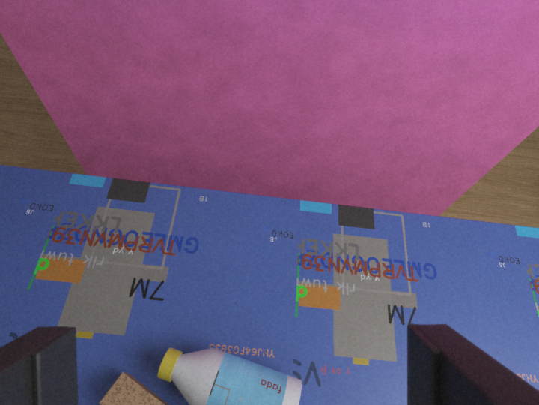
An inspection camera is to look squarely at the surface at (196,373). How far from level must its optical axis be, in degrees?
60°
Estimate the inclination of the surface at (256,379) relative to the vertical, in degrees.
64°
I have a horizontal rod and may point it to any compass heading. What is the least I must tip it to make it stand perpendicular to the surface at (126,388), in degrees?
90°
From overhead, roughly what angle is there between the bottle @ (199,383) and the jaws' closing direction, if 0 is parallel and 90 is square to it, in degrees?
18°
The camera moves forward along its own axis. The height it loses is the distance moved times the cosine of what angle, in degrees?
29°
